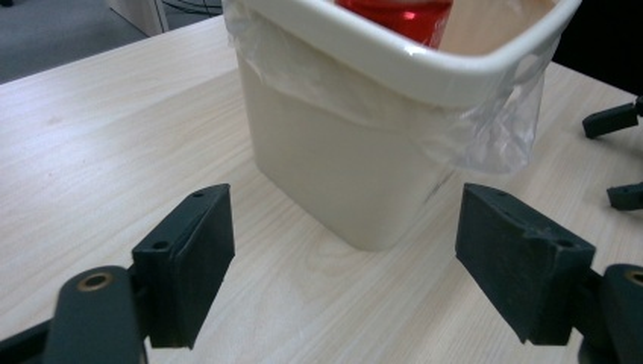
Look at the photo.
In the actual world, pixel column 621, row 194 is how far from the cream bin located at column 341, row 160?
A) 9 in
B) 7 in
A
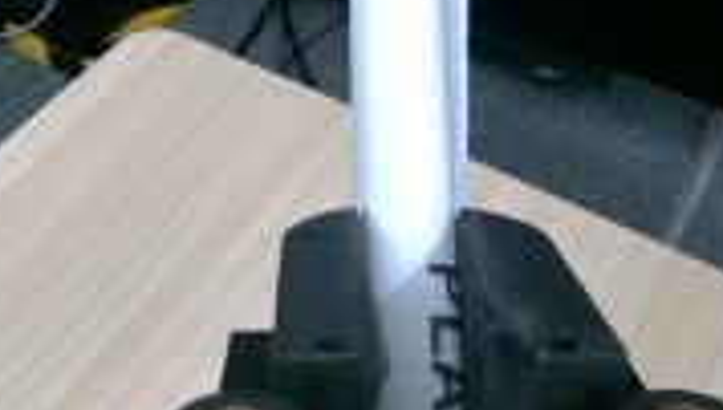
In the actual world, pixel column 651, row 148 is how far from the packet located at column 412, row 148?
A) 49 in
B) 101 in
A
